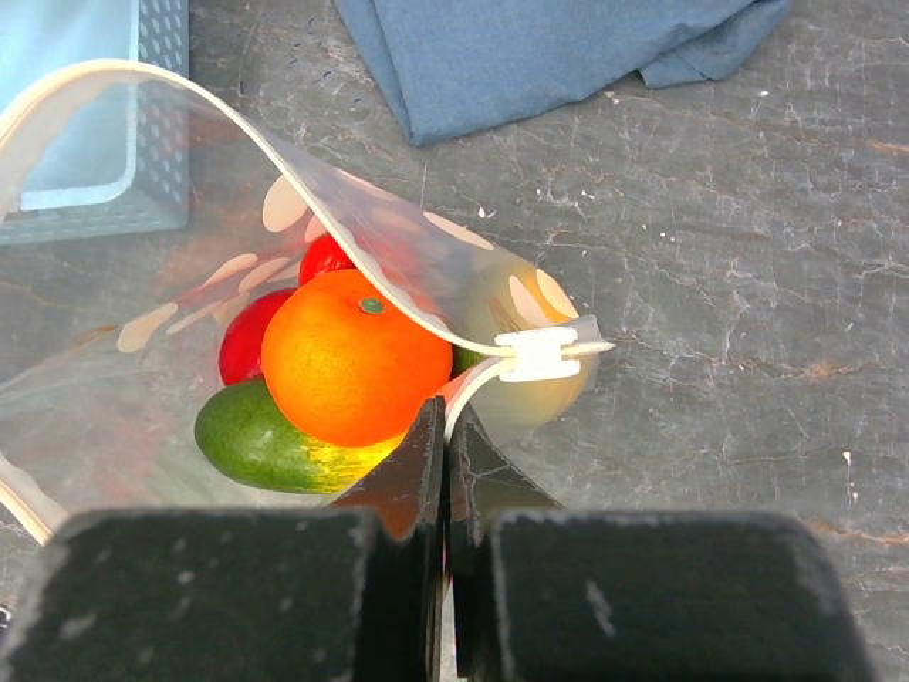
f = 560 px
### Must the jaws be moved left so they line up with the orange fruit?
yes

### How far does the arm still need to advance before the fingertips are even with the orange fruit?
4.2 cm

